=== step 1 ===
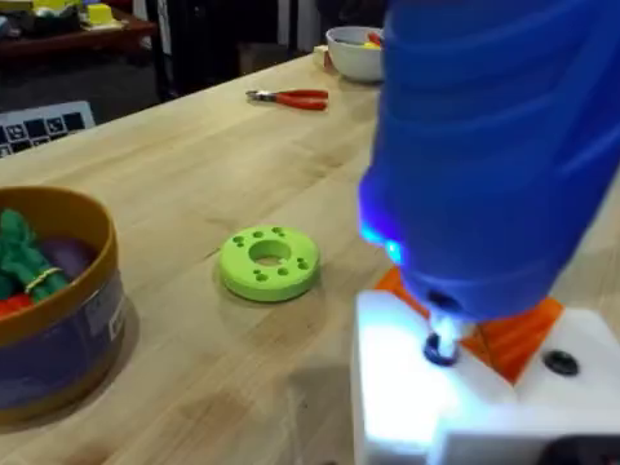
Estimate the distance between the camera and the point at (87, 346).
291 millimetres

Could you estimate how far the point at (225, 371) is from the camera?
340 millimetres

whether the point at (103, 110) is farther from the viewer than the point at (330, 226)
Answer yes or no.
yes

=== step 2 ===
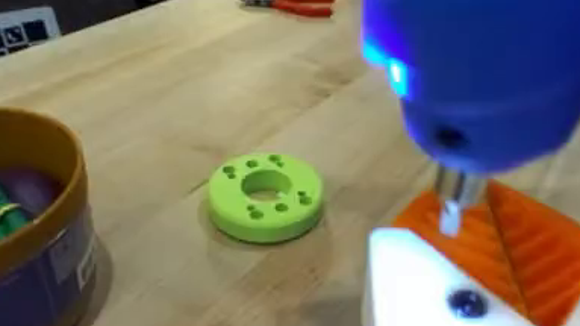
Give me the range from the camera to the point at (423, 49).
86 millimetres

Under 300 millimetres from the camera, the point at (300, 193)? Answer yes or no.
no

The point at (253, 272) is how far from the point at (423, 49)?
307 millimetres

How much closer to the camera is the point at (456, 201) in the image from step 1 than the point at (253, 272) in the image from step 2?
282 millimetres

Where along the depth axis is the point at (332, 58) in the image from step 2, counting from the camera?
640 millimetres

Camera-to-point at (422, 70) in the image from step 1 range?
86 millimetres

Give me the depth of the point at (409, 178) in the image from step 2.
461 millimetres

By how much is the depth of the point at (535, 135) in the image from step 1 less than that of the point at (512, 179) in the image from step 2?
379 millimetres

